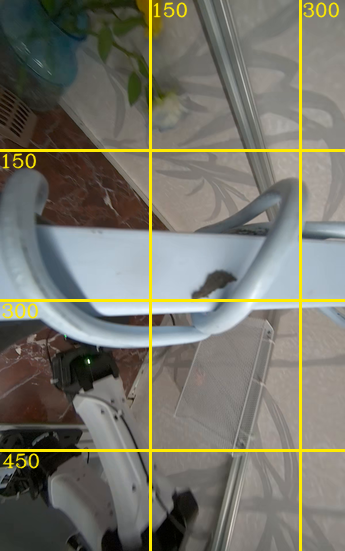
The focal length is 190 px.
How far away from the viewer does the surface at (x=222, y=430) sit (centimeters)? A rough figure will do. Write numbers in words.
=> Fifty-six centimetres.
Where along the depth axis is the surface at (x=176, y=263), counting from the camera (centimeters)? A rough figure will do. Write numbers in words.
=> Six centimetres.
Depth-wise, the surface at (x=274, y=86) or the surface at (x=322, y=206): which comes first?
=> The surface at (x=274, y=86).
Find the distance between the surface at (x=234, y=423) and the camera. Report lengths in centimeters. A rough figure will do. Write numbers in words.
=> Fifty-six centimetres.
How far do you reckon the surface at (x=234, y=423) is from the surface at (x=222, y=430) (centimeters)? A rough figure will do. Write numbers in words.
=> Four centimetres.
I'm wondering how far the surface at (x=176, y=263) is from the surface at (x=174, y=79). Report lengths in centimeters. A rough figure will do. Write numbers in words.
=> Fifty-two centimetres.
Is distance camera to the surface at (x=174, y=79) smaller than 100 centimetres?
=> Yes.
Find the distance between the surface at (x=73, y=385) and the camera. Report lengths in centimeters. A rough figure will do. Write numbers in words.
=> Thirty-one centimetres.
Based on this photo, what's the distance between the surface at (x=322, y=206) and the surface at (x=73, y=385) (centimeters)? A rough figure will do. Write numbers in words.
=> Sixty-seven centimetres.
